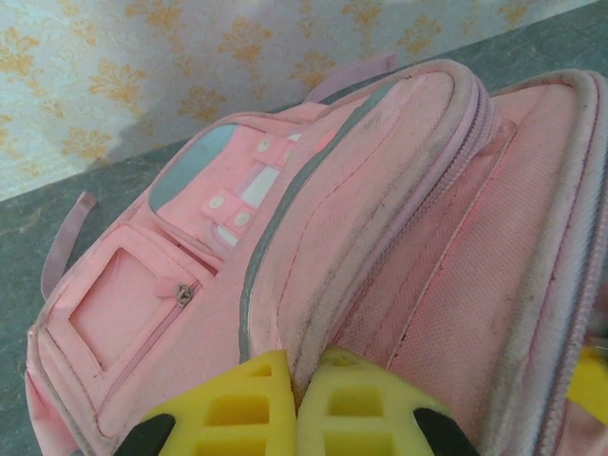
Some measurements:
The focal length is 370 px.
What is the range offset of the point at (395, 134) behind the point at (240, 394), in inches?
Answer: 1.3 inches
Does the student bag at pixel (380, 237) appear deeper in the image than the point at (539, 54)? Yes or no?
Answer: No
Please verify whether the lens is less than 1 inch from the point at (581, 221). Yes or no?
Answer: No
